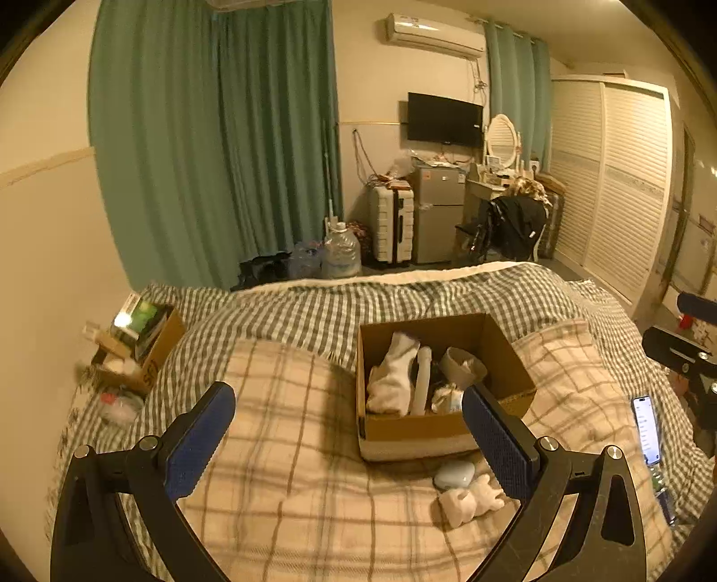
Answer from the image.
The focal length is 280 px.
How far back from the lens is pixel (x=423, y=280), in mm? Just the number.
819
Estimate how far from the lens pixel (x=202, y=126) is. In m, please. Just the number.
1.319
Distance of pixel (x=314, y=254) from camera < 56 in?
no
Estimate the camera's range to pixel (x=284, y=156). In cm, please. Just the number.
198.7
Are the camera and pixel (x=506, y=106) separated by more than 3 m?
no
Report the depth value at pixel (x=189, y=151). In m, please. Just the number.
1.186
